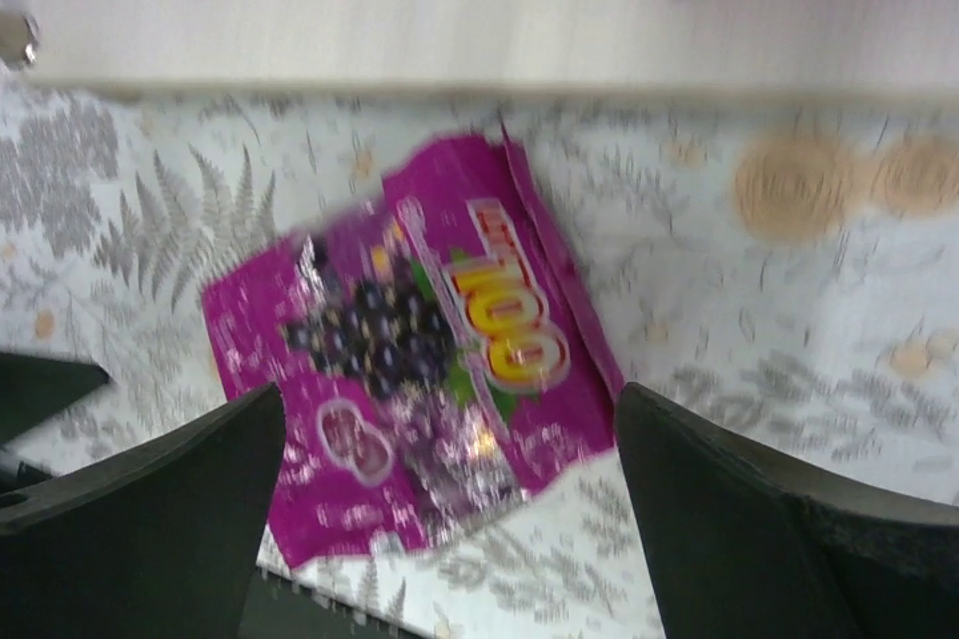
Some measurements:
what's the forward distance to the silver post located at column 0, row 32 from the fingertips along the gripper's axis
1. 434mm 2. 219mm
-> 2. 219mm
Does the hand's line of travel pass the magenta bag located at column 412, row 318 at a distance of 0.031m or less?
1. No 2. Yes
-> 1. No
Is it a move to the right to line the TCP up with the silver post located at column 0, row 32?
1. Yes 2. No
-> 2. No
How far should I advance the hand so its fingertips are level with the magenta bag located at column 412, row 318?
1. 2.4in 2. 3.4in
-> 1. 2.4in
